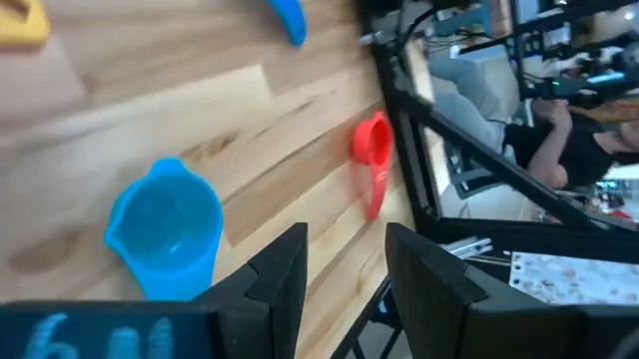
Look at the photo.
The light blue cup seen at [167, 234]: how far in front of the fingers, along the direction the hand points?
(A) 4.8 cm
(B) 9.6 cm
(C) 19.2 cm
B

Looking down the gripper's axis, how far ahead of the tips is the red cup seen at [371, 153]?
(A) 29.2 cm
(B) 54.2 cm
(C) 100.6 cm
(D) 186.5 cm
A

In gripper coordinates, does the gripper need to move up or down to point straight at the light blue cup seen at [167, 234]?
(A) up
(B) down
B

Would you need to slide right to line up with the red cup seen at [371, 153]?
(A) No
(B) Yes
B

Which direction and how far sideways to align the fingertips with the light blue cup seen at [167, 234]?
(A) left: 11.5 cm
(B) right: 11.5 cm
A

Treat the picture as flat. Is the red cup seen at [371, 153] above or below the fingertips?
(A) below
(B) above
B

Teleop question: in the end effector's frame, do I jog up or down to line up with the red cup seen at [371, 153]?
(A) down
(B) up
A

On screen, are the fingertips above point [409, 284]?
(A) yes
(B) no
A

